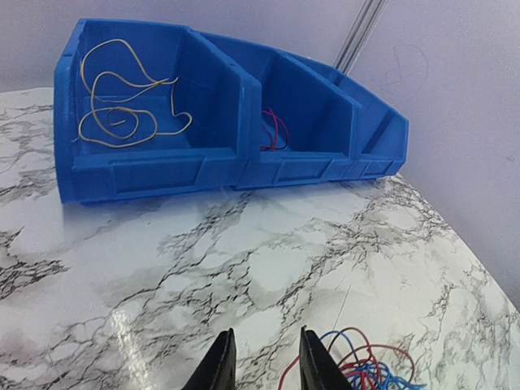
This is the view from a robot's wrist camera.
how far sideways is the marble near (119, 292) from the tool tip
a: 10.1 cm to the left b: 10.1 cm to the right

a: 10.1 cm to the left

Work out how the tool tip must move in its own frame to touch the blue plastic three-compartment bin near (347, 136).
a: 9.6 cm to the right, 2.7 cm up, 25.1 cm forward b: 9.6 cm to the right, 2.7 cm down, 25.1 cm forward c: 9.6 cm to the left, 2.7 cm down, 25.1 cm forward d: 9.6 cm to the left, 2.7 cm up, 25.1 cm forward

a: 9.6 cm to the right, 2.7 cm up, 25.1 cm forward

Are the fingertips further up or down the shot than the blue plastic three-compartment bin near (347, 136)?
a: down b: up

a: down

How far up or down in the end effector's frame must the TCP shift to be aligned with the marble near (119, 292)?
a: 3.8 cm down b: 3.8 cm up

a: 3.8 cm down

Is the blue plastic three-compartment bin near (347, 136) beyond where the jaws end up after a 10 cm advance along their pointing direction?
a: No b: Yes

b: Yes

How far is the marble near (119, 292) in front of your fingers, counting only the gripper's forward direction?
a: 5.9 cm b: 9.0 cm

a: 5.9 cm

